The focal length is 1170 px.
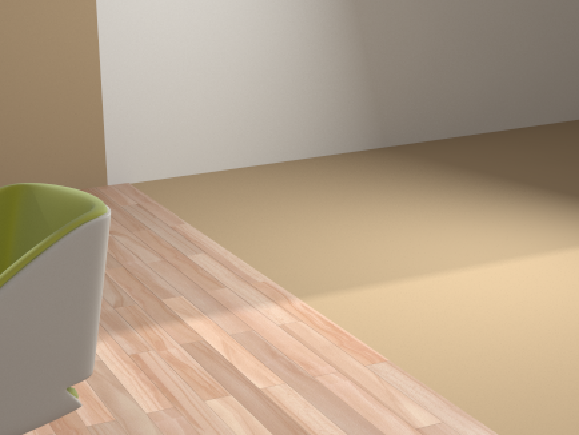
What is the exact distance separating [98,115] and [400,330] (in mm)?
2325

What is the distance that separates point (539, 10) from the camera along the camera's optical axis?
21.6ft

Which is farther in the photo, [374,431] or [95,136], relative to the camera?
[95,136]

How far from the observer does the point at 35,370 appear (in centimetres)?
222

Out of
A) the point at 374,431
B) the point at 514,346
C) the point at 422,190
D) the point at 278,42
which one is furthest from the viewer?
the point at 278,42

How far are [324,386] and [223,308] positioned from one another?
0.71 meters

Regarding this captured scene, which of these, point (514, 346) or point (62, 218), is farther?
point (514, 346)

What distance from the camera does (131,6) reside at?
18.1ft

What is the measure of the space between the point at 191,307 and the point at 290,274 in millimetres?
474

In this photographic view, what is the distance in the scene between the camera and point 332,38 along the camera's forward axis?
605cm

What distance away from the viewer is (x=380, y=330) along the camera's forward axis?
3.84m

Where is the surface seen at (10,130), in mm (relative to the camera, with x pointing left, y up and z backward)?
(1309, 406, -5415)

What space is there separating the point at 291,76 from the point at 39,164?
1374 millimetres

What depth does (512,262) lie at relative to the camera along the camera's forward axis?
175 inches

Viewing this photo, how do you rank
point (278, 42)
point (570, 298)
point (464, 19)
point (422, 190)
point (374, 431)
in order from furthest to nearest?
point (464, 19), point (278, 42), point (422, 190), point (570, 298), point (374, 431)

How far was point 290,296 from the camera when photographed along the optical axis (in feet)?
13.6

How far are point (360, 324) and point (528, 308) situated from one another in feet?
1.87

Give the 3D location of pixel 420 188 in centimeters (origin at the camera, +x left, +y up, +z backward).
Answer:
(-60, 14, -550)

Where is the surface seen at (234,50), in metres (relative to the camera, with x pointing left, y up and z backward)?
(0.28, 0.84, -5.82)

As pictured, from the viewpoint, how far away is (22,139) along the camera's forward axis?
5450 mm

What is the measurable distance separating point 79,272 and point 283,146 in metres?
3.86

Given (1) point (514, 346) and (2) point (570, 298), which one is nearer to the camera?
(1) point (514, 346)

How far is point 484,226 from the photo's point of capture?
16.1 ft
